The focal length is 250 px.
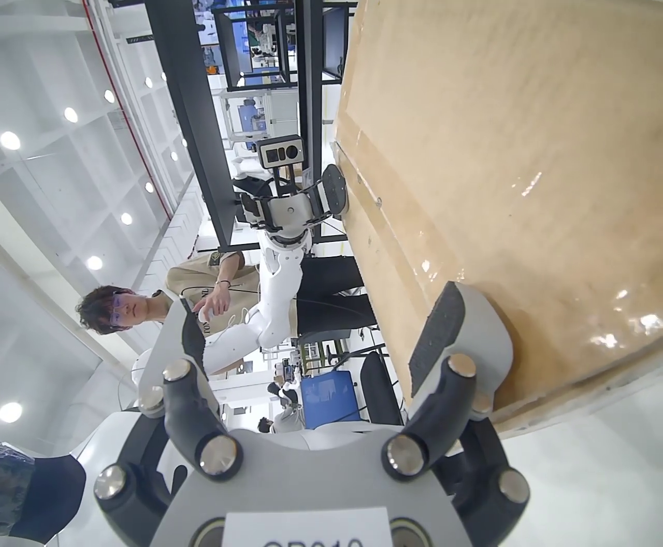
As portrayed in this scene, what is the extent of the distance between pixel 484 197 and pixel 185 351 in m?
0.12

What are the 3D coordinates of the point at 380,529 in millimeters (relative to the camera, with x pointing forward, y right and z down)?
(44, 10, 47)

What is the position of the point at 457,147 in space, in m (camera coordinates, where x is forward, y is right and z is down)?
(0.101, 0.053, -0.051)

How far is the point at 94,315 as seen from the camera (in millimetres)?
889

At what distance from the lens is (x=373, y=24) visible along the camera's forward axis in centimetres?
17.8

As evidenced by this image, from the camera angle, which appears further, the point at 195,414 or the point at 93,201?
the point at 93,201

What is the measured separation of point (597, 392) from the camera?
0.235 ft

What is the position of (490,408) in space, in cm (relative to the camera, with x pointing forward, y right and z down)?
(7.1, 4.7, 3.9)

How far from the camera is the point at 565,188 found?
0.224 feet

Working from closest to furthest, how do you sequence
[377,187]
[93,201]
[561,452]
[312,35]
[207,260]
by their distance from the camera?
[377,187], [561,452], [312,35], [207,260], [93,201]

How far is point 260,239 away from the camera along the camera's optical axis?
1.625 ft

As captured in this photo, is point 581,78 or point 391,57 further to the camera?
point 391,57

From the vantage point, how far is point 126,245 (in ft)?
13.52

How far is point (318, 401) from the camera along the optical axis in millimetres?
1261

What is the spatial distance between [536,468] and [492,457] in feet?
1.11

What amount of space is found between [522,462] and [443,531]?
1.251ft

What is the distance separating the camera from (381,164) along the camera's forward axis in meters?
0.18

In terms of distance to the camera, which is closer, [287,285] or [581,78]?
[581,78]

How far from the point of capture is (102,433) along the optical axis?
1.311ft

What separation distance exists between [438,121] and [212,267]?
1.08 m

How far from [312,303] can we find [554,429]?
786 mm

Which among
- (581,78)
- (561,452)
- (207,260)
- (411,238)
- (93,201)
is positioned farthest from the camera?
(93,201)

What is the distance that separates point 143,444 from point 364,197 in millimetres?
215
